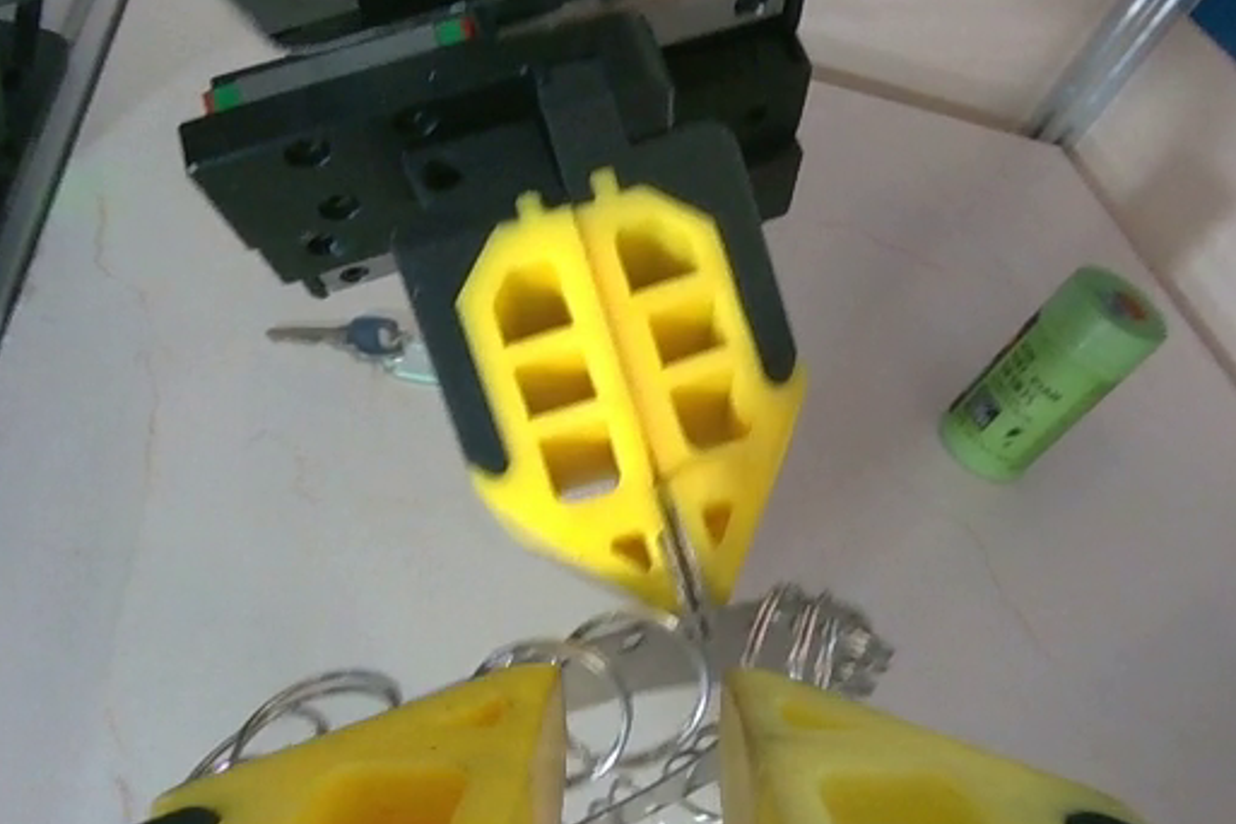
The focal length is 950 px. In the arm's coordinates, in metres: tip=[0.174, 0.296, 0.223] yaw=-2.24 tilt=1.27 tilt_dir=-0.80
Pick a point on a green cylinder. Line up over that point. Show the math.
Green cylinder: at (1097, 331)
Spot straight below the gripper: below the image
Offset right in the image ≈ 0.255 m
Offset up in the image ≈ 0.261 m
Image right, in the arm's axes = (cos(yaw), sin(yaw)) = (cos(-2.24), sin(-2.24)) = (-0.620, -0.784)
Image up, in the arm's axes = (-sin(yaw), cos(yaw)) = (0.784, -0.620)
Move = offset right · image right + offset up · image up = 0.255 · (-0.620, -0.784) + 0.261 · (0.784, -0.620) = (0.047, -0.362) m
Goal = tip + move = (0.174, 0.296) + (0.047, -0.362) = (0.221, -0.066) m
Distance to move = √(0.047² + (-0.362)²) = 0.365 m
Lined up before moving (within 0.02 m)? 0.365 ≥ 0.02, so no
